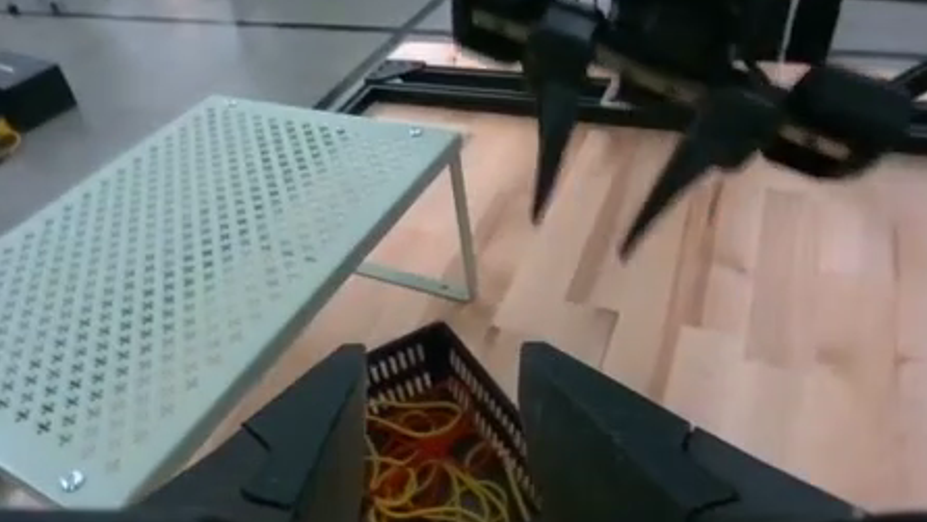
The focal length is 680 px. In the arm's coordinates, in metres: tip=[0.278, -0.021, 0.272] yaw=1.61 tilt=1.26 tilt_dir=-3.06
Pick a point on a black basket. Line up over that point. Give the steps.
Black basket: pixel (422, 360)
Where the gripper would land: below the image
Error right in the image: about -0.019 m
Error up in the image: about 0.250 m
Image right, in the arm's axes = (cos(yaw), sin(yaw)) = (cos(1.61), sin(1.61)) = (-0.039, 0.999)
Image up, in the arm's axes = (-sin(yaw), cos(yaw)) = (-0.999, -0.039)
Move = error right * image right + error up * image up = -0.019 * (-0.039, 0.999) + 0.250 * (-0.999, -0.039) = (-0.249, -0.029) m
Target = tip + move = (0.278, -0.021) + (-0.249, -0.029) = (0.029, -0.050) m
Length of the move = sqrt((-0.249)^2 + (-0.029)^2) = 0.251 m
Lined up already (within 0.02 m)? 0.251 >= 0.02, so no
